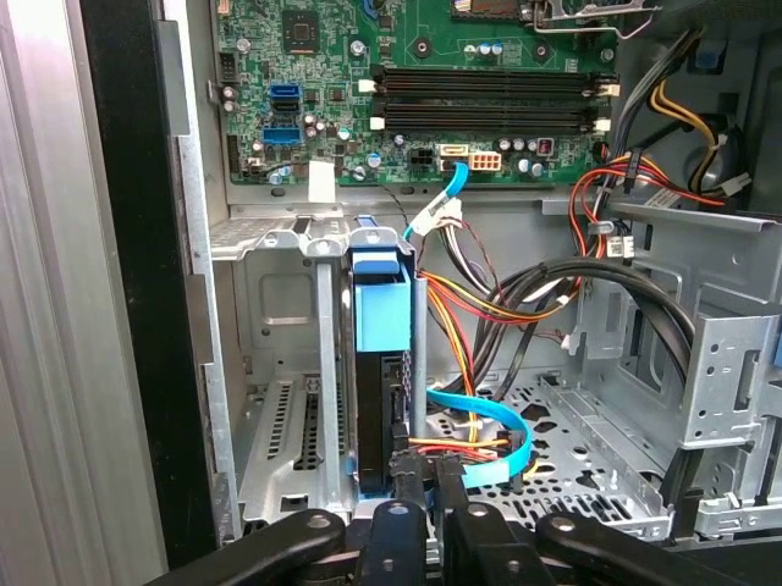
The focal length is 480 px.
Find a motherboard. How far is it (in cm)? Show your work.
Location: (392, 90)
Endpoints: (220, 93), (615, 93)
Apparent size = 615 - 220 = 395 px
Real size: about 23.5 cm
Distance from the camera = focal length * real size / apparent size = 480 * 23.5 / 395 = 28.6 cm
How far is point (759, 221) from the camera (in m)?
0.203
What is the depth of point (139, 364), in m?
0.161
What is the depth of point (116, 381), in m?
0.341
